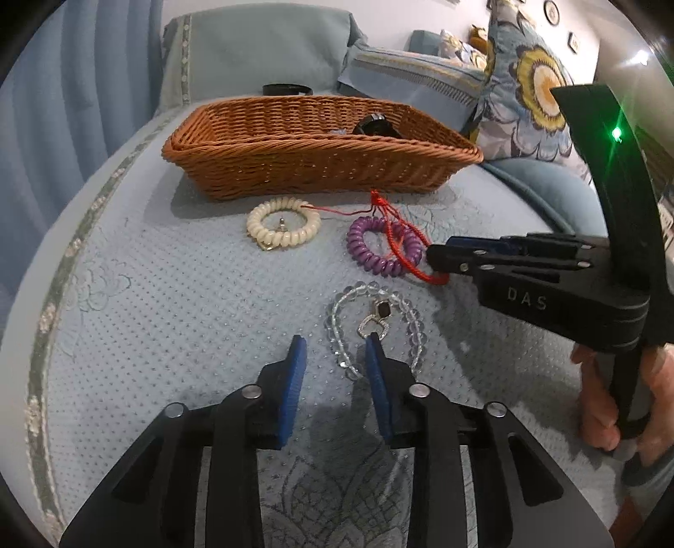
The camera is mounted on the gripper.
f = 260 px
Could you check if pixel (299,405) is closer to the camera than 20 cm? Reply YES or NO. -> YES
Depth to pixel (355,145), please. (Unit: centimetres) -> 16.6 cm
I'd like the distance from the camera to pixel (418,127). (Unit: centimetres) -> 28.6 cm
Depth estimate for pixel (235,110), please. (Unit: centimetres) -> 26.1 cm
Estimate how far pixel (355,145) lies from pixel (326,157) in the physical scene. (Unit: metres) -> 0.025 m
